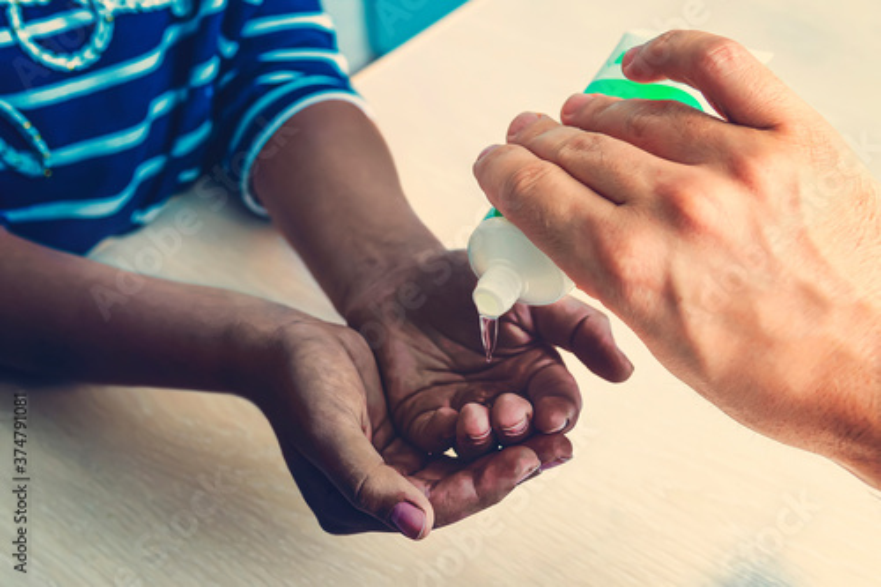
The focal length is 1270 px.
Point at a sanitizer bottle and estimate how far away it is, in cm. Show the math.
Pixel: (515, 249)
Edges: (487, 355), (652, 34)
Size in the image = √((652 - 487)² + (355 - 34)²) = 361 px
Physical size ≈ 13.5 cm
Depth = focal length · physical size / size in the image = 1270 · 13.5 / 361 = 47.5 cm
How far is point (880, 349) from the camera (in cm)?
43.9
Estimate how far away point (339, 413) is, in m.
0.48
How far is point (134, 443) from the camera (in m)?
0.55
